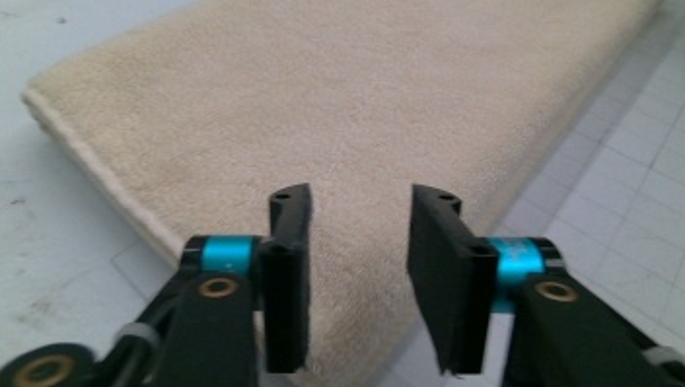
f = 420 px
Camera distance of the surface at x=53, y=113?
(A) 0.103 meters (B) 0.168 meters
(B)

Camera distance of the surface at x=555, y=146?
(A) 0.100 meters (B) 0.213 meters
(B)

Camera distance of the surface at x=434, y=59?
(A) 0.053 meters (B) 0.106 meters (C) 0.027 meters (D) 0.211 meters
(D)

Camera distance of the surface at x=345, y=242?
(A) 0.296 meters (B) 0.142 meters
(B)

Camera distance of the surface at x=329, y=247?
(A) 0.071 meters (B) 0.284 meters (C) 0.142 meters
(C)

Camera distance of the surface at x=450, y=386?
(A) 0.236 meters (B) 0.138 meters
(B)

